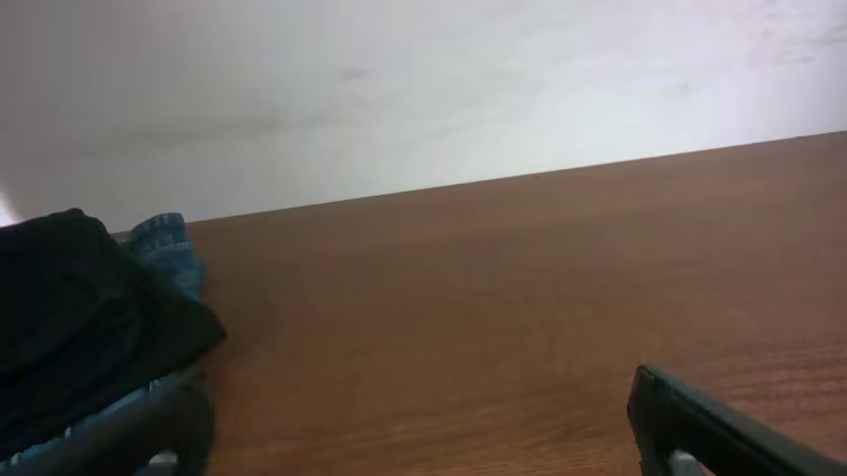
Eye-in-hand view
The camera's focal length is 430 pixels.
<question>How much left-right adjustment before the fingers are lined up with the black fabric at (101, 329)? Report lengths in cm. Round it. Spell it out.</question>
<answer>left: twenty-one centimetres</answer>
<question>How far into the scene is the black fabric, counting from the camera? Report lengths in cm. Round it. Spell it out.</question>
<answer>twenty-seven centimetres</answer>
